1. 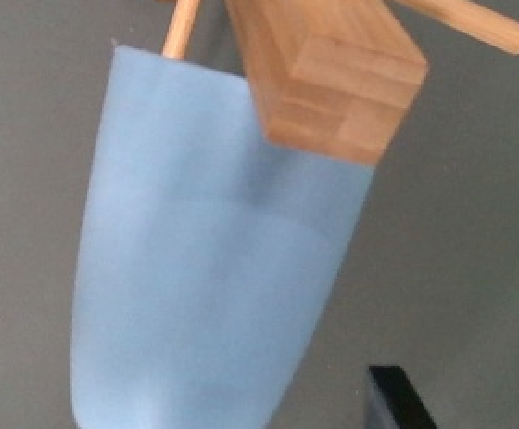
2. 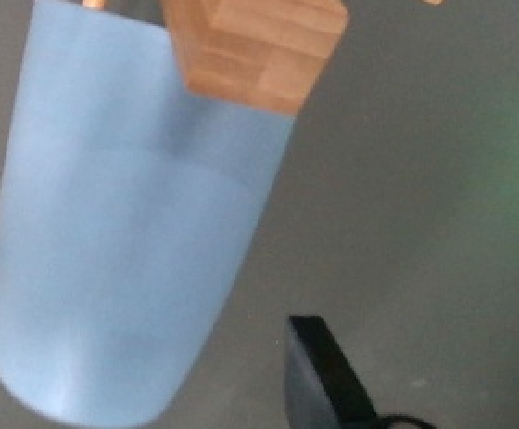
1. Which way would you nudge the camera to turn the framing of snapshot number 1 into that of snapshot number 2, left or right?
right
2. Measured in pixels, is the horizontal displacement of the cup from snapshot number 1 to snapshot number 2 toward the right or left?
left
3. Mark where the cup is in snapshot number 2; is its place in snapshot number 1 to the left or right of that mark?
right
